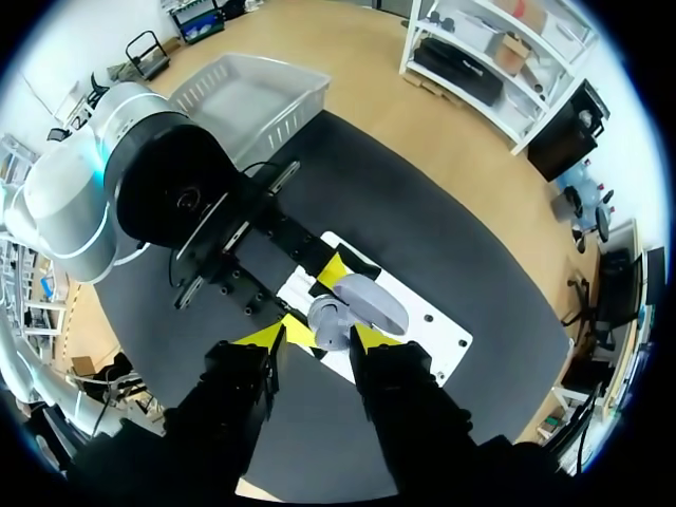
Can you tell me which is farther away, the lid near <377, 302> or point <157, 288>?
Point <157, 288> is further away.
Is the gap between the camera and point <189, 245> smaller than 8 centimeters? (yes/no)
No.
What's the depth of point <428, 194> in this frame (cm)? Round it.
It's roughly 34 centimeters from the lens.
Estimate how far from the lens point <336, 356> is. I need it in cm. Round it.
Close to 29 centimeters.
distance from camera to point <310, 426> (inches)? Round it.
Close to 11 inches.
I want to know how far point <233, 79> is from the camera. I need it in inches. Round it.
Looks like 17 inches.
